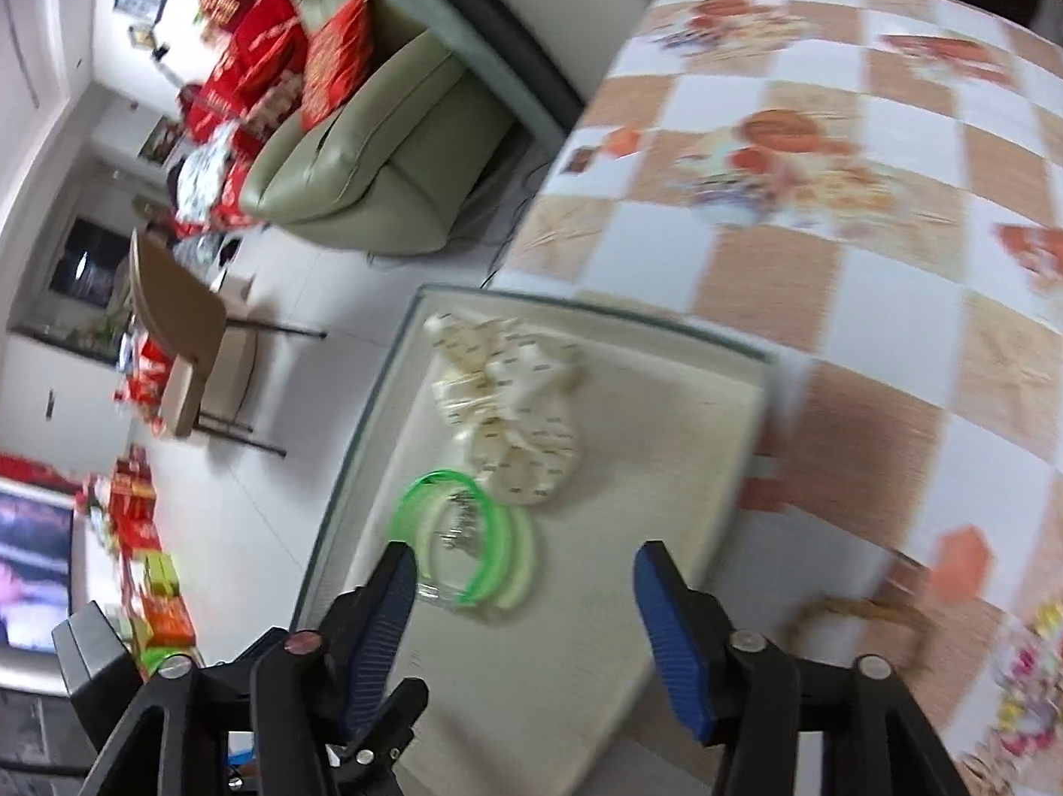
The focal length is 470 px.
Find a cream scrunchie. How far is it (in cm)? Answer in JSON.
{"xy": [504, 385], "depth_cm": 20.5}
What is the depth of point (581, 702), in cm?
18.9
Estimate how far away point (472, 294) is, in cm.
24.8
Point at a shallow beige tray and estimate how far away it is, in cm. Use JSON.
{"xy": [533, 694], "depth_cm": 20.2}
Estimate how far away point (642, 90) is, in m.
0.256
